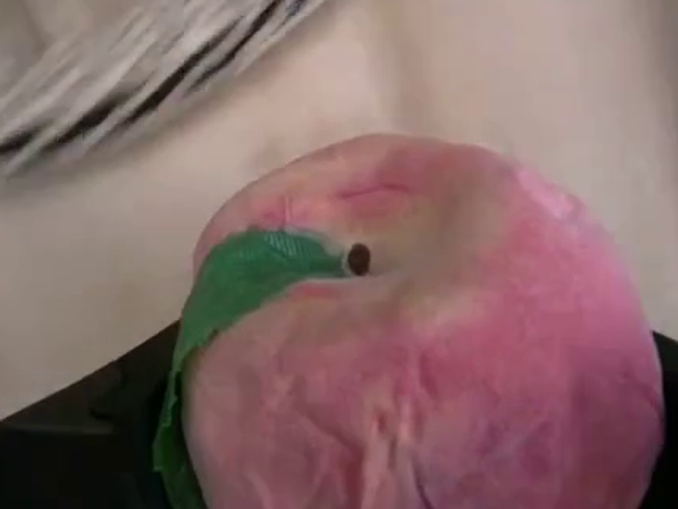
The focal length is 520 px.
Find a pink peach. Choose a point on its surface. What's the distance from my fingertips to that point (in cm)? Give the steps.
Where the fingertips would meet: at (395, 312), depth: about 10.9 cm
Pink peach: at (431, 335), depth: about 6.0 cm
Ahead = object depth - fingertip depth = 6.0 - 10.9 = -4.9 cm
Right of the fingertips: about -0.1 cm
Down from the fingertips: about -0.6 cm
Distance = sqrt(ahead^2 + right^2 + down^2) = sqrt((-4.9)^2 + (-0.1)^2 + (-0.6)^2) = 4.9 cm
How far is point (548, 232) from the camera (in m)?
0.07
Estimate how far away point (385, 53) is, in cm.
14.0
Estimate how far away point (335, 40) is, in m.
0.14
